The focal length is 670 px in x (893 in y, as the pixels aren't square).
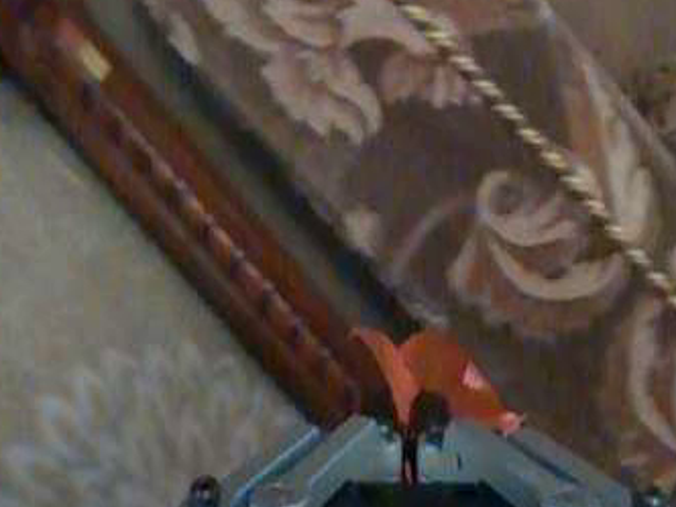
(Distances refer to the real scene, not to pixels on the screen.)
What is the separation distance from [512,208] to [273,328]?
11.45 inches

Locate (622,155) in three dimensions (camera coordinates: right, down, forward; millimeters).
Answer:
(246, -64, 557)

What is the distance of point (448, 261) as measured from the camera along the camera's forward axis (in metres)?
0.562

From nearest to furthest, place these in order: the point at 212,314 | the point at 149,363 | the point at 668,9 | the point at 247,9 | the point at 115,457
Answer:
the point at 247,9
the point at 115,457
the point at 149,363
the point at 212,314
the point at 668,9

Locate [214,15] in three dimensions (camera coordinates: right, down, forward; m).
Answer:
(-0.099, -0.146, 0.536)

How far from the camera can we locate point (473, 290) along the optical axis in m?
0.566

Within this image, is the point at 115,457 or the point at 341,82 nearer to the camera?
the point at 341,82

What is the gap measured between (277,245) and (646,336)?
36.2 cm

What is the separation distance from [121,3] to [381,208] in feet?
0.995

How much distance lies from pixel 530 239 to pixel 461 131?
91mm

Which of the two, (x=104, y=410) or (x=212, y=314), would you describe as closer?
(x=104, y=410)

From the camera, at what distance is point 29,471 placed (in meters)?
0.582

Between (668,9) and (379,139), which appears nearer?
(379,139)

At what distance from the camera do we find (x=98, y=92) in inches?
26.32

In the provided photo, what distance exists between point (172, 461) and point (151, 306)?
0.453 ft

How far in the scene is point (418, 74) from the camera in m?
0.528

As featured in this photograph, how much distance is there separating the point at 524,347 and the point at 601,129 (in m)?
0.156

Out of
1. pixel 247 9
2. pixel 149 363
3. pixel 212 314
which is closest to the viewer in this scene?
pixel 247 9

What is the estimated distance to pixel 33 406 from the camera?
2.004ft

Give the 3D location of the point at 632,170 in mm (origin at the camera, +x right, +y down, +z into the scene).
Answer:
(256, -55, 558)

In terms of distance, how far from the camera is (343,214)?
569mm

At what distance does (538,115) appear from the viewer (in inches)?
21.05

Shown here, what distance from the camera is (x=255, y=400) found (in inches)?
31.18
